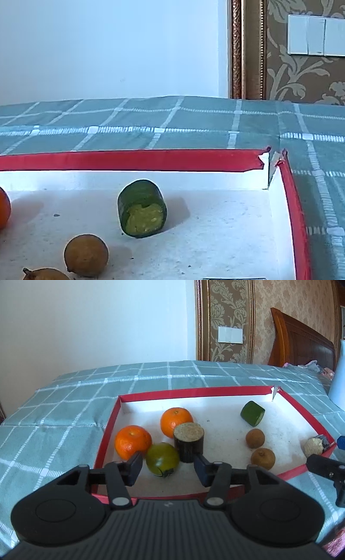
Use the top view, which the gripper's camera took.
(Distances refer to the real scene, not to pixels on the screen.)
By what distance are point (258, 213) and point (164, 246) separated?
78mm

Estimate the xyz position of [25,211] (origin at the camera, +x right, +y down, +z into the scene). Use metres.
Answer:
(-0.123, 0.056, 0.309)

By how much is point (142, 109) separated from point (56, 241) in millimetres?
354

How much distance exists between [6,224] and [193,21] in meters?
0.706

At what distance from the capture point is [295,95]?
34.02 inches

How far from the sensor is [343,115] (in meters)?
0.544

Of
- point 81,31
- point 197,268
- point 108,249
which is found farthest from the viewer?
point 81,31

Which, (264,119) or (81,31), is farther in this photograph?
(81,31)

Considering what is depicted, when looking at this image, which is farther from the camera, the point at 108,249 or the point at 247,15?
the point at 247,15

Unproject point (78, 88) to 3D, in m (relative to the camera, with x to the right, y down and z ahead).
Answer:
(-0.223, -0.126, 0.913)

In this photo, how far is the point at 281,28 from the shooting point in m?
0.814

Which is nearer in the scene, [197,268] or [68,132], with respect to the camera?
[197,268]

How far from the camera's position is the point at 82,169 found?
0.341 m

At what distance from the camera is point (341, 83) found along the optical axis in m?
0.861

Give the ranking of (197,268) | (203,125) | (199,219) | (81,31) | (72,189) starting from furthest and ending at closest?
1. (81,31)
2. (203,125)
3. (72,189)
4. (199,219)
5. (197,268)

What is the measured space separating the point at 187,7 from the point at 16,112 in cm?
45.0

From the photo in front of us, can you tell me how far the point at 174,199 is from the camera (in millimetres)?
314

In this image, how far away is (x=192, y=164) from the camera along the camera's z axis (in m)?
0.328

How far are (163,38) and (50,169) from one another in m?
0.610

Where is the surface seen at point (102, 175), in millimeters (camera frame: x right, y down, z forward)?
(-61, 30, 338)

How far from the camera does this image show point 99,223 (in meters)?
0.287

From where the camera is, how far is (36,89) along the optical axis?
0.907 m

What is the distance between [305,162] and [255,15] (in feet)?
1.656
